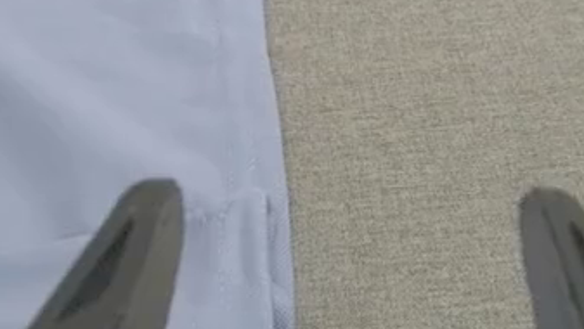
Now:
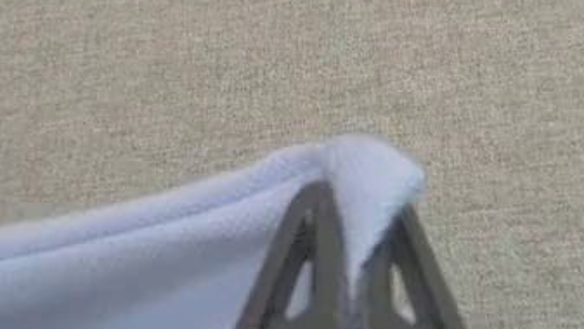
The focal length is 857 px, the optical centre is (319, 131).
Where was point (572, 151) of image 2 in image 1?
[398, 78]
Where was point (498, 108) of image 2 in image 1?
[345, 55]
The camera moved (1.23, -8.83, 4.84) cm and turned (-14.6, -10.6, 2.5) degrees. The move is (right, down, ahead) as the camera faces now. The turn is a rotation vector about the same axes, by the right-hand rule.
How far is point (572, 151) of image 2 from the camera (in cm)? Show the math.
Match in image 1: (398, 78)
Lens distortion: small
With the camera's turn undone = (398, 78) rotated by (14.6, 10.6, -2.5) degrees = (564, -164)
Disparity in y = -164 − 151 = -315 px
Pixels from centre = -164 − 131 = -295 px
Depth = (focal length × move down − pixels from centre × move ahead) ÷ disparity = (857 × (-8.83) − (-295) × 4.84) ÷ (-315) = (-7567.31 − (-1427.8)) ÷ (-315) = -6139.51 ÷ (-315) = 19.5 cm
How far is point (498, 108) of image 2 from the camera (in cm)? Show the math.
Match in image 1: (345, 55)
Lens distortion: small
With the camera's turn undone = (345, 55) rotated by (14.6, 10.6, -2.5) degrees = (505, -185)
Disparity in y = -185 − 108 = -293 px
Pixels from centre = -185 − 131 = -316 px
Depth = (focal length × move down − pixels from centre × move ahead) ÷ disparity = (857 × (-8.83) − (-316) × 4.84) ÷ (-293) = (-7567.31 − (-1529.44)) ÷ (-293) = -6037.87 ÷ (-293) = 20.6 cm
